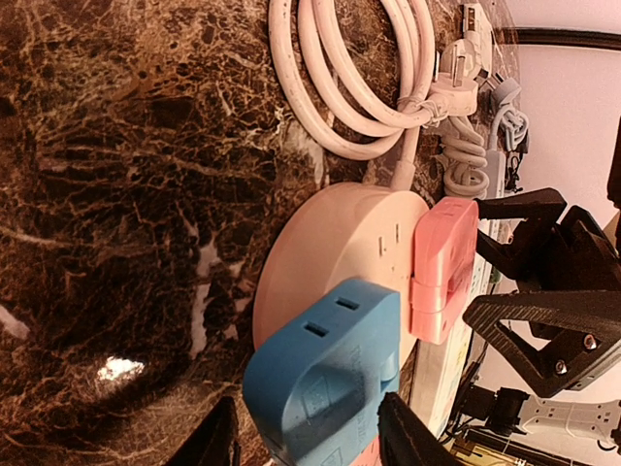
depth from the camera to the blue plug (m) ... 0.07
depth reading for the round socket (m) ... 0.10
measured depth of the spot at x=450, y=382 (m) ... 0.28
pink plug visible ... yes
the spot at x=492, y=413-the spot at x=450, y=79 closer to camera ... spot at x=450, y=79
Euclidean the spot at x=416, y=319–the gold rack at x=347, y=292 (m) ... not visible
